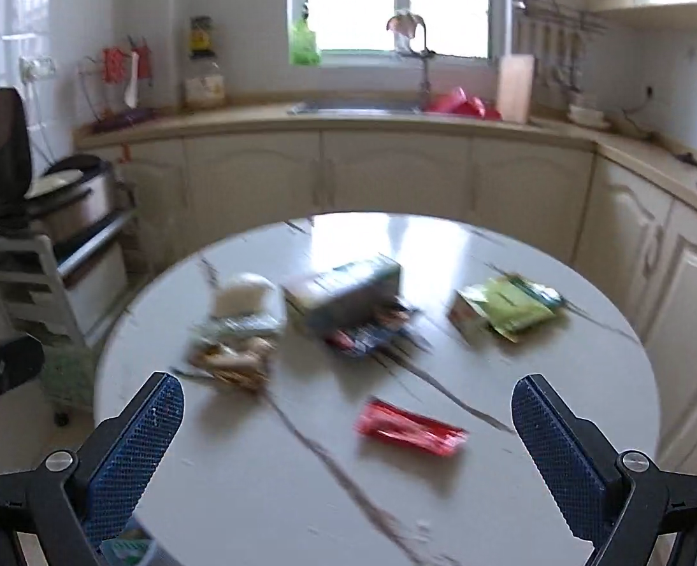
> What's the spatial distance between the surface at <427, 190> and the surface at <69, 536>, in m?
About 1.091 meters, straight-line.
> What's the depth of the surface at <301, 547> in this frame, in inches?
Close to 7.4 inches.
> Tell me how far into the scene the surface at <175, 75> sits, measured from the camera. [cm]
I'd estimate 123.3 centimeters.
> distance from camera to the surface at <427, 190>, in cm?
About 105.9 centimeters.
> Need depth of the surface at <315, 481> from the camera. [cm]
Maybe 22.8 centimeters.
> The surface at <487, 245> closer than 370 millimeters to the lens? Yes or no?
no
